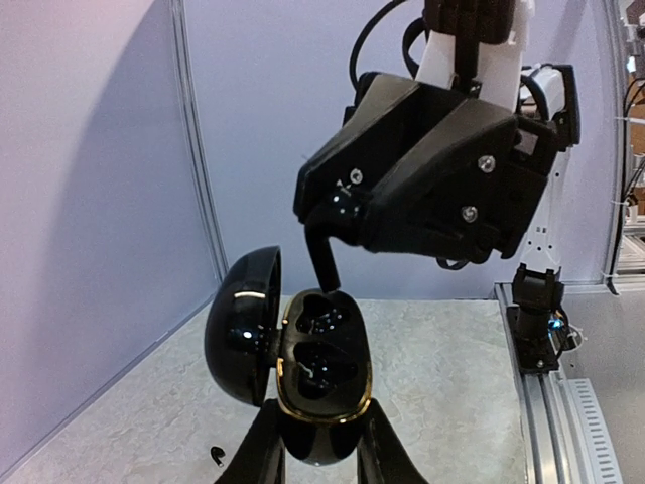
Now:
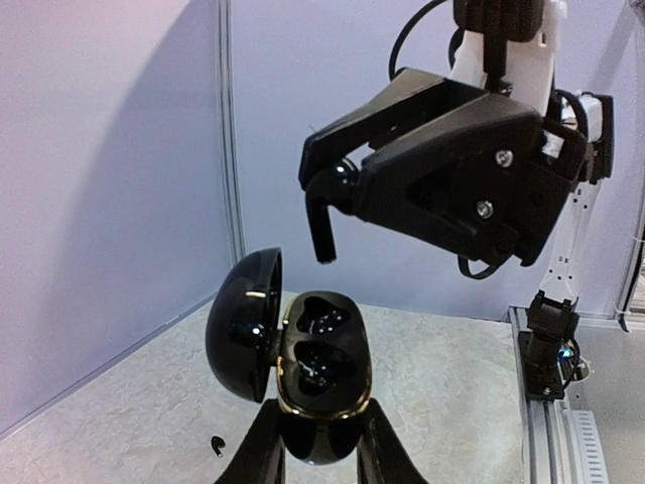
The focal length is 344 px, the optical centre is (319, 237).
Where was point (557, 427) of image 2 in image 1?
[555, 398]
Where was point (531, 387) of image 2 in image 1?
[524, 362]
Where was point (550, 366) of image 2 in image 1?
[541, 338]
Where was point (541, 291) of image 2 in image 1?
[523, 264]
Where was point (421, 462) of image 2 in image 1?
[420, 449]
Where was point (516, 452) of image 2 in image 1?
[515, 428]
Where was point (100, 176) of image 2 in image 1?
[73, 203]
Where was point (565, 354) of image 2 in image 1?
[556, 324]
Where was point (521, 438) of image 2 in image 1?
[519, 413]
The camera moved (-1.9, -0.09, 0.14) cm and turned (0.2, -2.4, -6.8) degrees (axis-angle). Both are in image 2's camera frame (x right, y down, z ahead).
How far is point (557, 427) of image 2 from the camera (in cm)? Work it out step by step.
In image 1: (555, 398)
Lens distortion: too large to triangulate
Depth by eye ≈ 36.7 cm
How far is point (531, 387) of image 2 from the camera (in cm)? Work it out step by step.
In image 1: (524, 362)
Lens distortion: too large to triangulate
Depth by eye ≈ 44.6 cm
